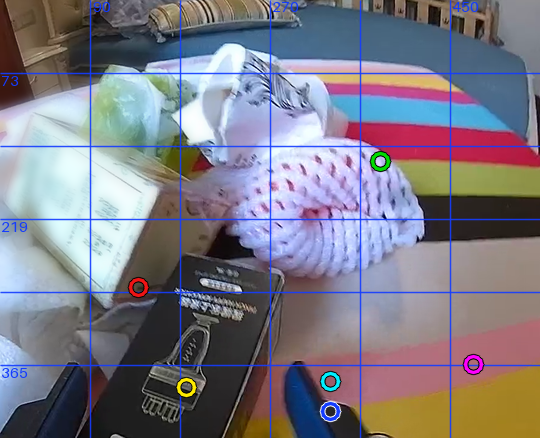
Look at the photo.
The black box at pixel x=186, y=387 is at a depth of 9.8 centimetres.
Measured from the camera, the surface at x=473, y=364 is 14.3 centimetres away.
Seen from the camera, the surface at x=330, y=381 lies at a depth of 13.8 centimetres.
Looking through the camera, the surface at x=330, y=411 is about 8.7 centimetres away.
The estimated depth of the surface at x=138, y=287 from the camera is 13.4 centimetres.
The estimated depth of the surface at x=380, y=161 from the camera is 17.4 centimetres.
